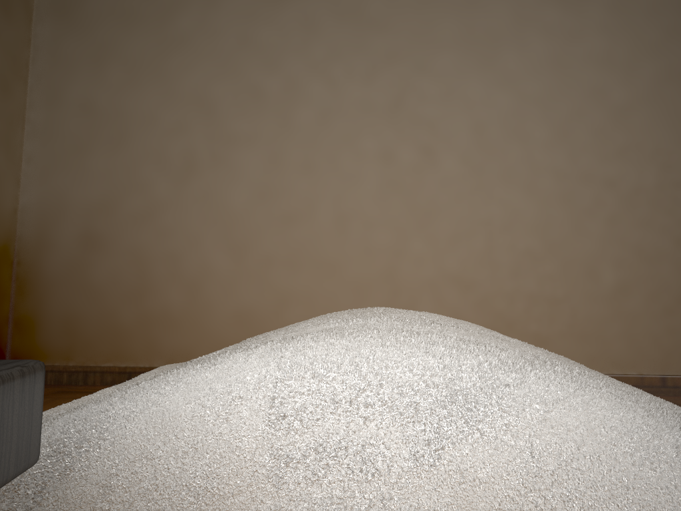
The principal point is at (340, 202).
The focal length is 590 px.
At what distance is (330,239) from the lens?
123 inches

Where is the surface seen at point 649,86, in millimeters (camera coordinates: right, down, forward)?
(1621, -607, 3082)

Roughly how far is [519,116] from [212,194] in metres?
1.70

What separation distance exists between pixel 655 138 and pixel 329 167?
1.70 metres

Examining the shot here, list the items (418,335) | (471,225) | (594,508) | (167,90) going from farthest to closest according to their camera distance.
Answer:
1. (167,90)
2. (471,225)
3. (418,335)
4. (594,508)

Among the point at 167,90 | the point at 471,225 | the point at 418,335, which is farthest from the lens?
the point at 167,90

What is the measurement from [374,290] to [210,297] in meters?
0.88

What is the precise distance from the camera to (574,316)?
9.72 feet

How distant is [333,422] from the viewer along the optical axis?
35cm

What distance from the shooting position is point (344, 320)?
599mm

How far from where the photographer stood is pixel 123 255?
321 centimetres

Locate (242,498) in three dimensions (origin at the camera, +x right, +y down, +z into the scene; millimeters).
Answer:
(-58, 174, 346)

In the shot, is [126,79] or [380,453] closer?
[380,453]

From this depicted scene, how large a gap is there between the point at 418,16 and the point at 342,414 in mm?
3138

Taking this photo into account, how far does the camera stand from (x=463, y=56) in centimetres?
319

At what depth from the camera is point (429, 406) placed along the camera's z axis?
0.36 meters

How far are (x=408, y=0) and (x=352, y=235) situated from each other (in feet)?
4.41

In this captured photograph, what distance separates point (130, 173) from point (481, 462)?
10.5 feet

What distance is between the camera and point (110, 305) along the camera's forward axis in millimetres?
3175

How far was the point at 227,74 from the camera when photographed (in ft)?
10.8

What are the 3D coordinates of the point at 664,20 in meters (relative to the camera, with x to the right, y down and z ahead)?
(1.72, -0.96, 3.12)

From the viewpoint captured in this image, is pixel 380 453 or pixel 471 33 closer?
pixel 380 453
